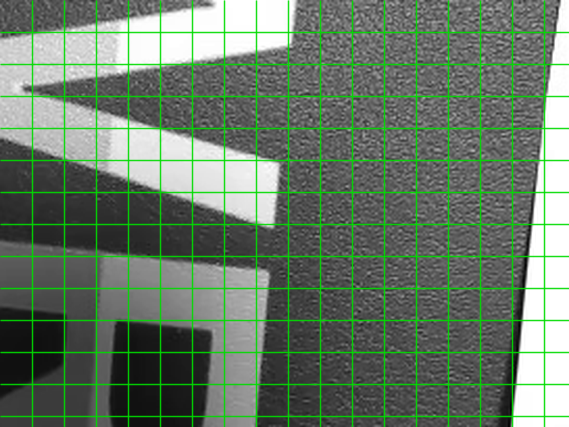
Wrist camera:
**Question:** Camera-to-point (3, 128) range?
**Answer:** 8.9 centimetres from the camera.

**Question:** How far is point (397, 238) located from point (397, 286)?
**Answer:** Close to 0.6 centimetres.

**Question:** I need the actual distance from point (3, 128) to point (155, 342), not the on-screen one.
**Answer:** Estimated: 3.3 centimetres.

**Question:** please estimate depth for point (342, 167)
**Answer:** Its depth is about 9.2 centimetres.

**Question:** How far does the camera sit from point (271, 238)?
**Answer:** Point (271, 238) sits about 9.3 centimetres away.

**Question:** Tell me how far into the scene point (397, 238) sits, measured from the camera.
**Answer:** Point (397, 238) sits about 9.3 centimetres away.

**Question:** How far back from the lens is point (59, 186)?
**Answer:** The camera is 9.0 centimetres from point (59, 186).

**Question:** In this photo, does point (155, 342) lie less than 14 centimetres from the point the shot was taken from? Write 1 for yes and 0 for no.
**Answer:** 1

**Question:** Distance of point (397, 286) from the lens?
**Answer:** Depth: 9.4 centimetres.

